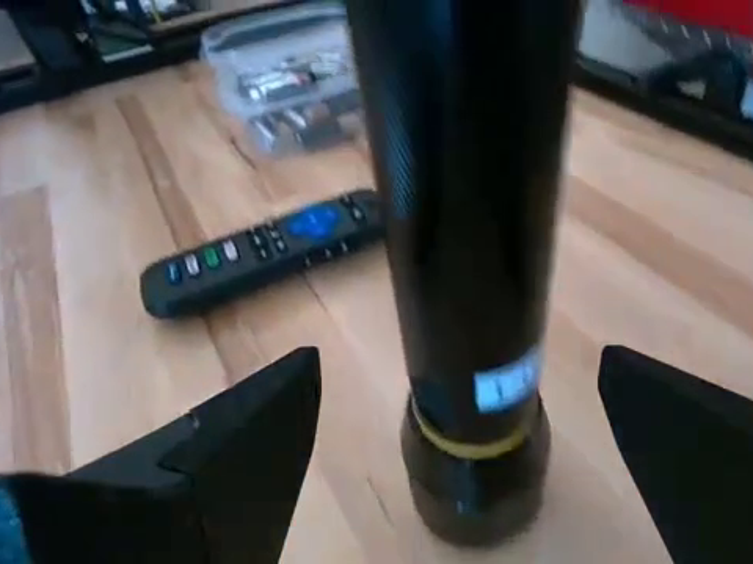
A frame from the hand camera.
Operator: How far does the copper-topped black cylindrical battery sit from the gripper fingertips, in centimetres? Return JSON.
Robot: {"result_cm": 6.3}
